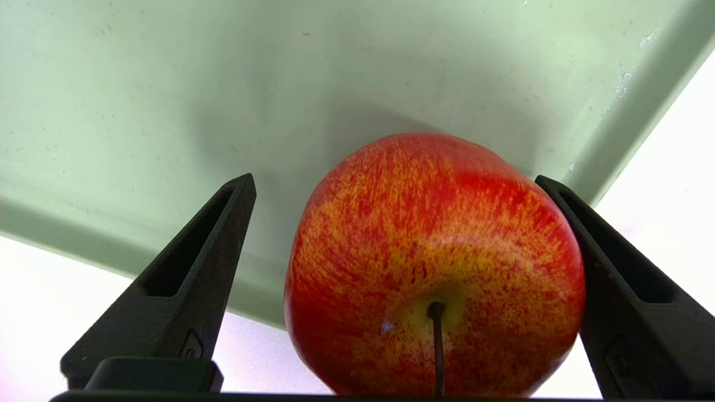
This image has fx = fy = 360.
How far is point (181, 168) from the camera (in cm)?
14.0
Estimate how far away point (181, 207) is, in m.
0.15
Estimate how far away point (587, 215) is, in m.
0.09
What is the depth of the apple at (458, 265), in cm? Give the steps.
True size: about 6.5 cm
Edge pixels: (289, 263), (583, 267)
Size in the image = sqrt((583 - 289)^2 + (267 - 263)^2) = 294 px
Depth = focal length * true size / size in the image = 360 * 6.5 / 294 = 8.0 cm
